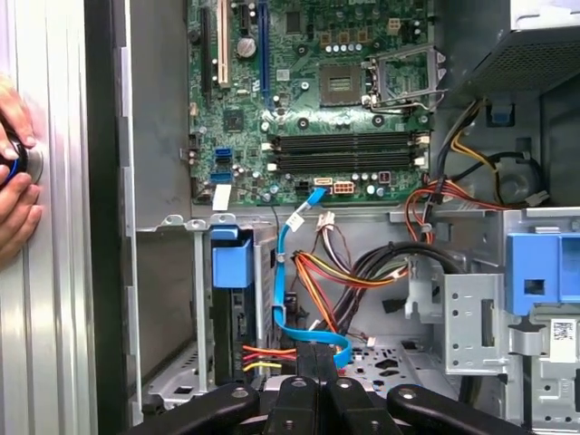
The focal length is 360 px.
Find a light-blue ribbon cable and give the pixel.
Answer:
[282, 263]

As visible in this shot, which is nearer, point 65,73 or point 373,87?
point 373,87

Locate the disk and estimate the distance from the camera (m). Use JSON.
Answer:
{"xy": [231, 265], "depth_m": 0.234}

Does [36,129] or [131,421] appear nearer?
[131,421]

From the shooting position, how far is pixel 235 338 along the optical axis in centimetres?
23.9

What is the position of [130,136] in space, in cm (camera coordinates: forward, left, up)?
(23.0, 10.2, 5.5)

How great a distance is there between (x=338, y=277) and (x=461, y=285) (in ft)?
0.362

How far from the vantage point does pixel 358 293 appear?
12.82 inches

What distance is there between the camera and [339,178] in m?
0.362

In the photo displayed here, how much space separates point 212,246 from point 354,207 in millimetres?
184

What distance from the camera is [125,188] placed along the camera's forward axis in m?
0.230

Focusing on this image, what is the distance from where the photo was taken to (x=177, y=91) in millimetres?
357

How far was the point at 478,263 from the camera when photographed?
9.55 inches

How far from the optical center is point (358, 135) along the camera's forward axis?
355 millimetres

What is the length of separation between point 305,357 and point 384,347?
0.832 feet

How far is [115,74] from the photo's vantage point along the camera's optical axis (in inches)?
8.83

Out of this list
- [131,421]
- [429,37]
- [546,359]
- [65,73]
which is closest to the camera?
[546,359]

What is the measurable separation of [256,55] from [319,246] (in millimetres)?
208

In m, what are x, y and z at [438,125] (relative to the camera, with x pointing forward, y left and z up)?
(0.361, -0.150, 0.098)
